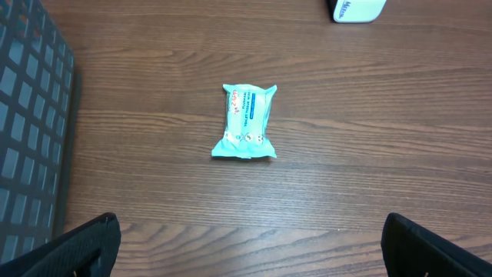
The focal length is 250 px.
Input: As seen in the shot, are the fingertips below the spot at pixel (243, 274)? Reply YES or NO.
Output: NO
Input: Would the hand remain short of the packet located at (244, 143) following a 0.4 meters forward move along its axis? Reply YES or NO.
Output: NO
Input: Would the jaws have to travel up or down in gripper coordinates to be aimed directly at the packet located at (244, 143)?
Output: down
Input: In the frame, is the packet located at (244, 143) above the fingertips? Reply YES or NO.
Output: YES
